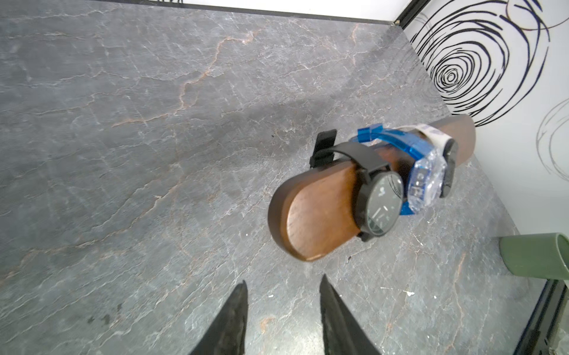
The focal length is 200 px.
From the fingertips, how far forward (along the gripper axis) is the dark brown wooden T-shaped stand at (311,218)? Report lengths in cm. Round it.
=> 3 centimetres
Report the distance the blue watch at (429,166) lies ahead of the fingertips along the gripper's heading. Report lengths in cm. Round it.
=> 6 centimetres
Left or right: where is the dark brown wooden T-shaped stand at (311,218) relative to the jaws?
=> right
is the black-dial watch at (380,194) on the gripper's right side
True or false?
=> true
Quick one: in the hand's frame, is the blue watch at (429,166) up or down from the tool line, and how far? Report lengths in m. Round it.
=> up by 0.04 metres
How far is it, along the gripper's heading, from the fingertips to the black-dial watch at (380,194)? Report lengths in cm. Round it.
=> 4 centimetres
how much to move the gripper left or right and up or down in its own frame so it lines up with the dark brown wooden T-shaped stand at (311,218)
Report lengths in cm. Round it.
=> right by 2 centimetres / up by 2 centimetres
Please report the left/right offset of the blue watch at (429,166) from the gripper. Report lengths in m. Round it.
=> right by 0.10 metres
